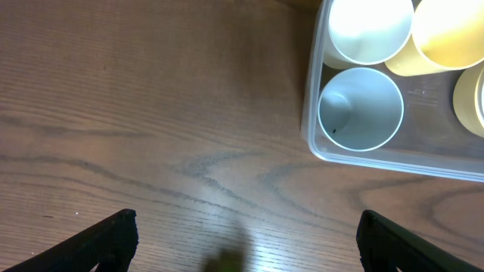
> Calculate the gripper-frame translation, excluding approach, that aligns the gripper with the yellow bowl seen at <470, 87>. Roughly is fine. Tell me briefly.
It needs 25 cm right and 0 cm up.
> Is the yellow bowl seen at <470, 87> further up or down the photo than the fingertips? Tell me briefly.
In the photo, the yellow bowl seen at <470, 87> appears further up.
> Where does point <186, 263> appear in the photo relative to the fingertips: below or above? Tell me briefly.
In the photo, point <186, 263> is below the fingertips.
